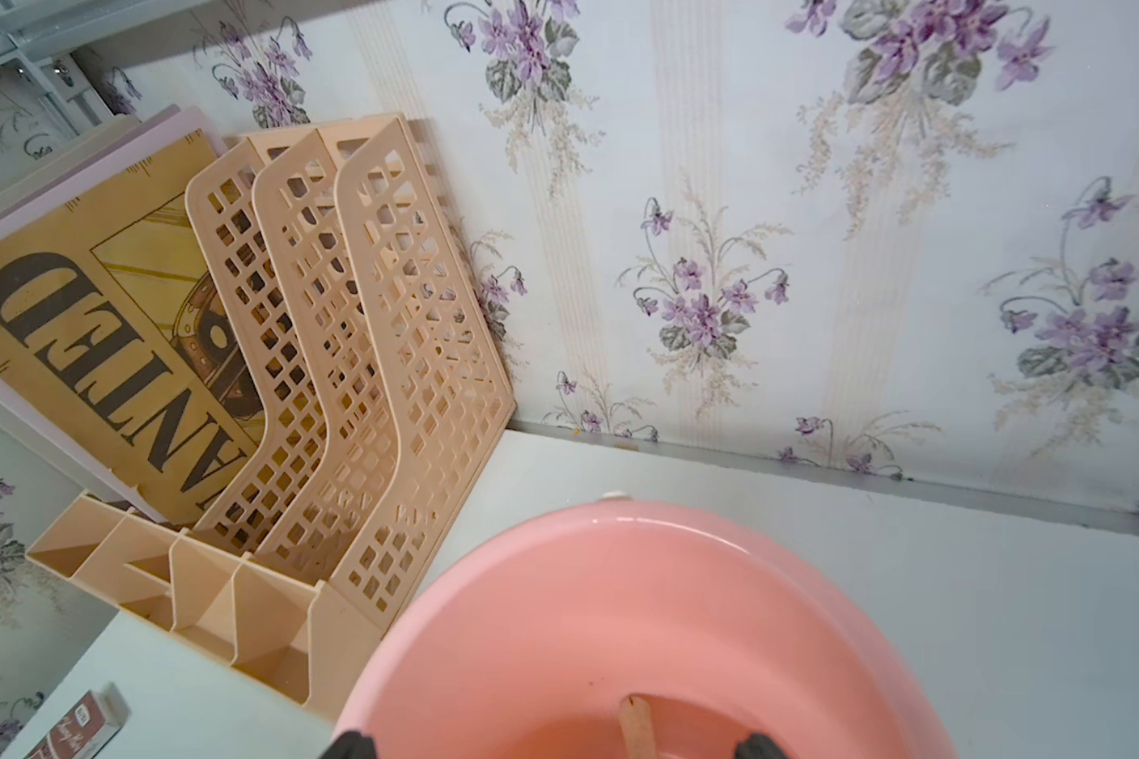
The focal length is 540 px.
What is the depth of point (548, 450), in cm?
52.8
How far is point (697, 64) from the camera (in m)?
0.310
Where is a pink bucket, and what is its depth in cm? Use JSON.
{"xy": [781, 647], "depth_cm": 23.4}
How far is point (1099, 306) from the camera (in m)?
0.312
